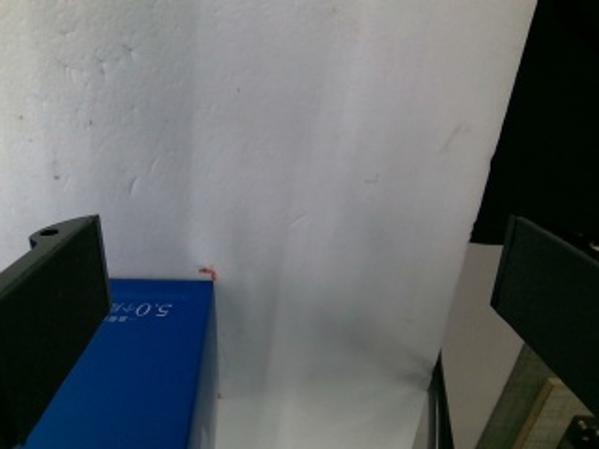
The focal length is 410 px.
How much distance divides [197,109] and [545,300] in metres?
0.158

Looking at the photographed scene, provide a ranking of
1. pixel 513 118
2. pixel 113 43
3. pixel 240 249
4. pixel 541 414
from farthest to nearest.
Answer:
1. pixel 541 414
2. pixel 513 118
3. pixel 240 249
4. pixel 113 43

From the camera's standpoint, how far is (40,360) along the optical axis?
0.066m

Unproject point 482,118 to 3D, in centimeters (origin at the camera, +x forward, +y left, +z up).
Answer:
(20.7, -8.9, 5.2)

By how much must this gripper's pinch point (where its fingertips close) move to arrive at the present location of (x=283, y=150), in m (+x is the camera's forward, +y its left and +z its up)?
(0.091, 0.008, 0.039)

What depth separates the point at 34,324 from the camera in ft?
0.210

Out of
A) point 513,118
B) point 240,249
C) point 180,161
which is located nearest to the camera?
point 180,161

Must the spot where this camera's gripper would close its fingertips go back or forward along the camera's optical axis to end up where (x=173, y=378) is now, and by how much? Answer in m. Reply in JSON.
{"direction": "forward", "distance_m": 0.049}

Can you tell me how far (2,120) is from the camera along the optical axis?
18.1 centimetres

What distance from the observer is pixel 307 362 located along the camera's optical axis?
0.262 m

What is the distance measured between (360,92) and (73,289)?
15.8cm

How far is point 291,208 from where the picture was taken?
0.216 metres

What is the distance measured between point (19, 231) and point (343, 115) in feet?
0.589

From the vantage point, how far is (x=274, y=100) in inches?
7.55

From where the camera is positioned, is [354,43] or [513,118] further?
[513,118]

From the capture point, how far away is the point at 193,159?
19.9cm

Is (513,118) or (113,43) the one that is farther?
(513,118)

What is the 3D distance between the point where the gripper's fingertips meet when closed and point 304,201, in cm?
10.4

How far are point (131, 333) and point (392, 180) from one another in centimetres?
14.9

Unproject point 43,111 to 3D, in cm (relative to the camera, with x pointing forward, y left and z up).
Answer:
(18.1, 12.1, 5.4)

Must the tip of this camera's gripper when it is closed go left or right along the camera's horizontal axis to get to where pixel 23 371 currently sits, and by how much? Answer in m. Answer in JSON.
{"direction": "left", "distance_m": 0.044}

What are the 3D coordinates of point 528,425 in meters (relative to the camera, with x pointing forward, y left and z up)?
(1.205, -0.647, -0.572)

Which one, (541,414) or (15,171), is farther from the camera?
(541,414)

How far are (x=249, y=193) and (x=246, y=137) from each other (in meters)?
0.029

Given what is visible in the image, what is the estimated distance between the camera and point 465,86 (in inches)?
7.86

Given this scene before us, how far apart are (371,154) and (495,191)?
12.9 centimetres

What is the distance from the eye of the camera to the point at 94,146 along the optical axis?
0.191 m
